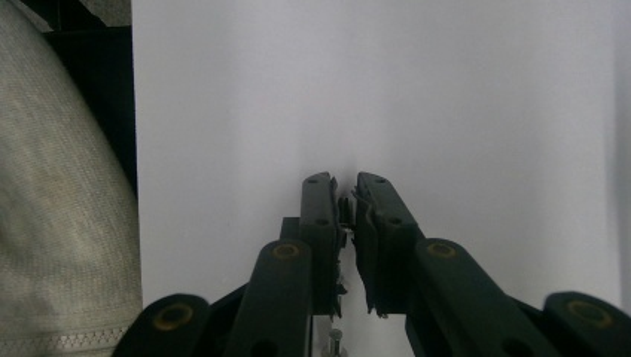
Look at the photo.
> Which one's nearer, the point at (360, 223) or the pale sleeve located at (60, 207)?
point at (360, 223)
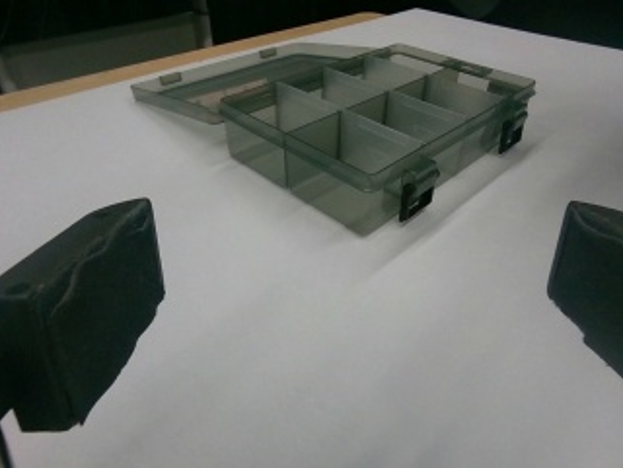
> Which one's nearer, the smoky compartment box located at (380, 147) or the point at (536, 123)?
smoky compartment box located at (380, 147)
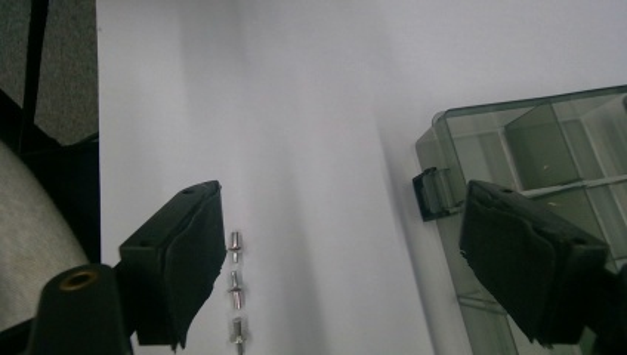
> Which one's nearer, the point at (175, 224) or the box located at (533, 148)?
point at (175, 224)
